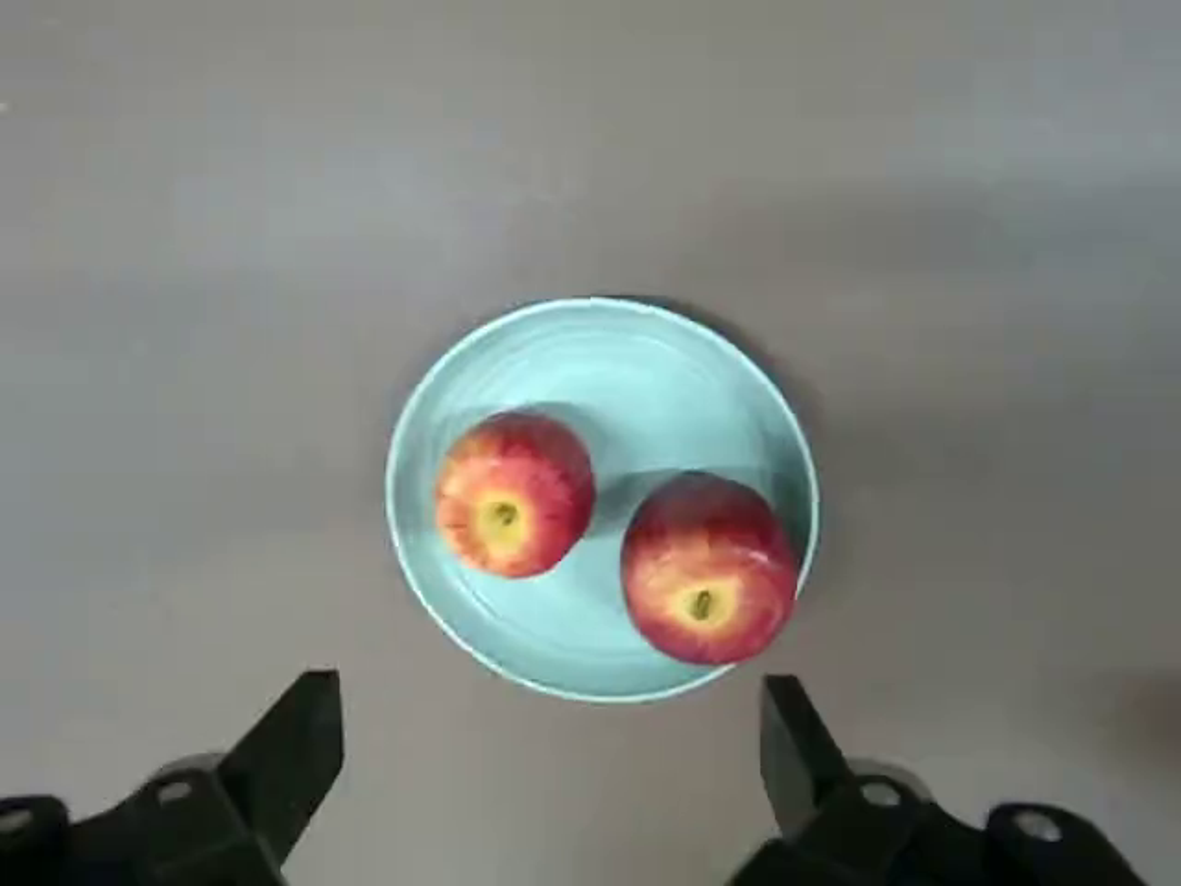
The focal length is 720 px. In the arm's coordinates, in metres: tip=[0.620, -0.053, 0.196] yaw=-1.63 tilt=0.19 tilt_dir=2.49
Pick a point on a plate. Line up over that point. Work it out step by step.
Plate: pixel (600, 650)
Where the gripper would land: (625, 448)
Offset right in the picture ~ -0.013 m
Offset up in the picture ~ -0.106 m
Picture right, in the arm's axes = (cos(yaw), sin(yaw)) = (cos(-1.63), sin(-1.63)) = (-0.059, -0.998)
Picture up, in the arm's axes = (-sin(yaw), cos(yaw)) = (0.998, -0.059)
Move = offset right * picture right + offset up * picture up = -0.013 * (-0.059, -0.998) + (-0.106) * (0.998, -0.059) = (-0.105, 0.019) m
Target = tip + move = (0.620, -0.053) + (-0.105, 0.019) = (0.515, -0.034) m
Length of the move = sqrt((-0.105)**2 + 0.019**2) = 0.107 m
Already lined up (within 0.02 m)? 0.107 >= 0.02, so no
